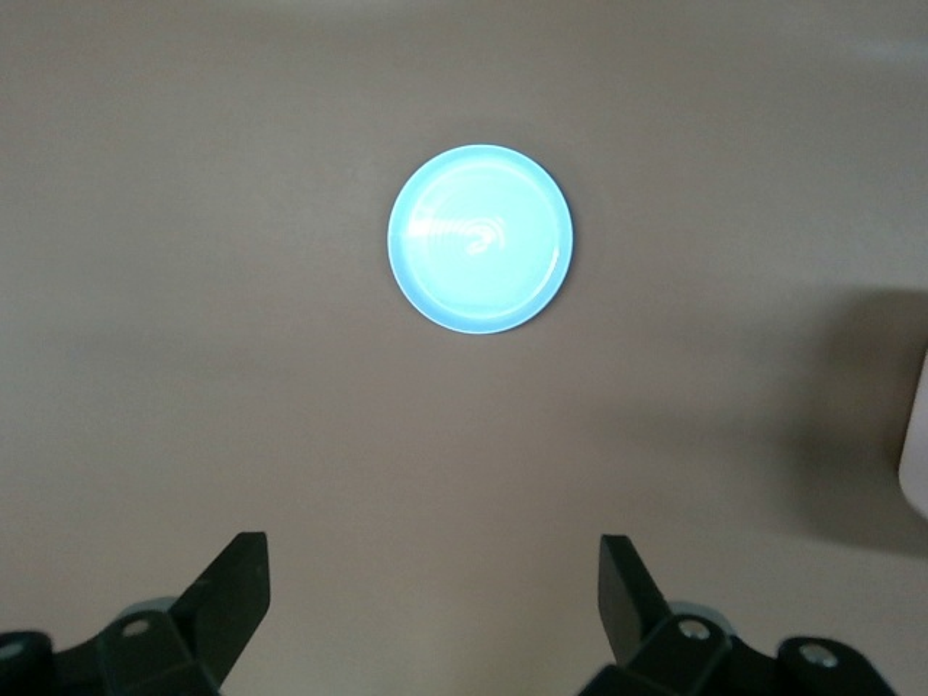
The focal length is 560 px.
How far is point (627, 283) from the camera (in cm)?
56.0
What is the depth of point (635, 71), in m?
0.530
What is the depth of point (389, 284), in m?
0.600
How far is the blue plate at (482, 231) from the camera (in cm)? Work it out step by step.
Real size ≈ 18.5 cm
Edge pixels: (480, 145), (480, 332)
Apparent size = 332 − 145 = 187 px
Depth = focal length × real size ÷ apparent size = 560 × 18.5 ÷ 187 = 55.4 cm
